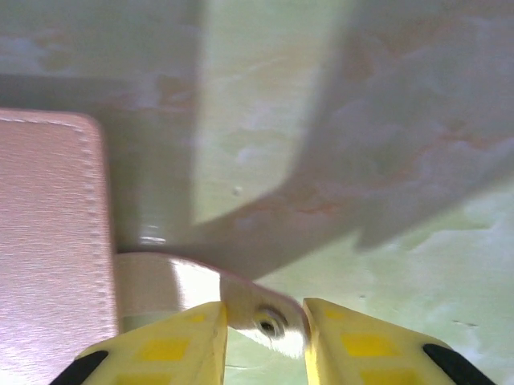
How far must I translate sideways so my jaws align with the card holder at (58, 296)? left by 2.2 inches
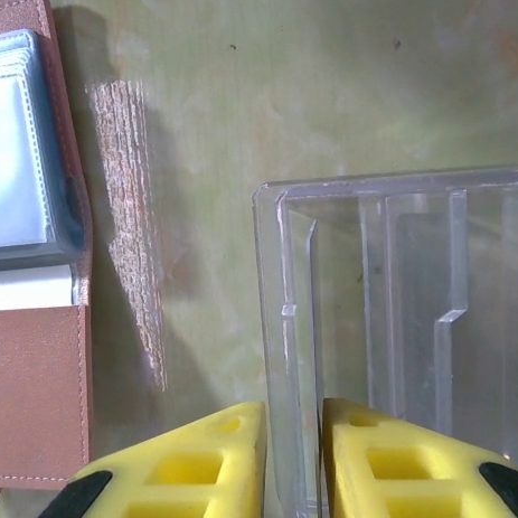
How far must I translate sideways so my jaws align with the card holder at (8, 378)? left by 3.7 inches
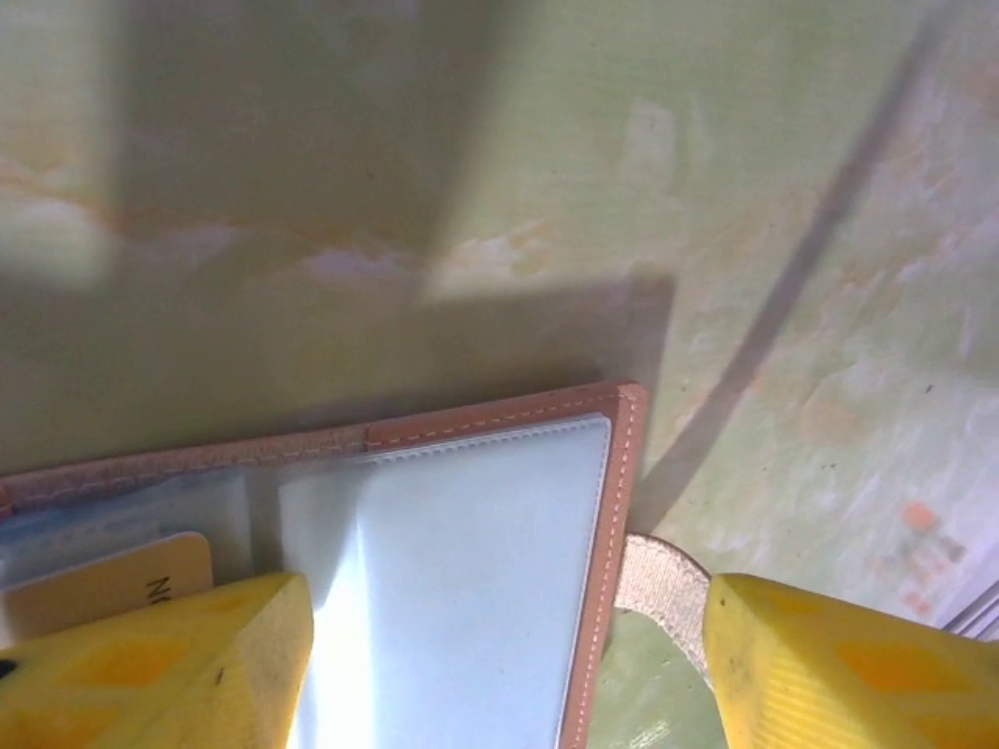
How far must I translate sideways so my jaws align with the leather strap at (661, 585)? right by 1.5 inches
